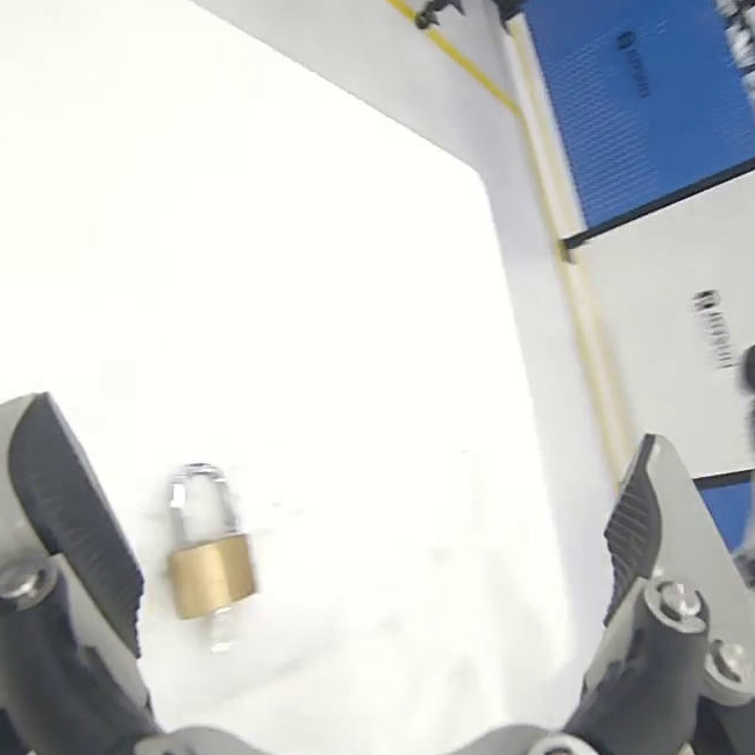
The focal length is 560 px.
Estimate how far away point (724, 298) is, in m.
2.67
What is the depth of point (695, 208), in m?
2.71
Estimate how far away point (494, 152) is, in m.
2.65
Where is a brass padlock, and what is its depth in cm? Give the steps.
Position in the image: (213, 576)
Endpoints: (190, 464), (225, 647)
Apparent span = √((225 - 190)² + (647 - 464)²) = 186 px
True span ≈ 10.0 cm
Depth = focal length · true span / apparent span = 560 · 10.0 / 186 = 30.1 cm
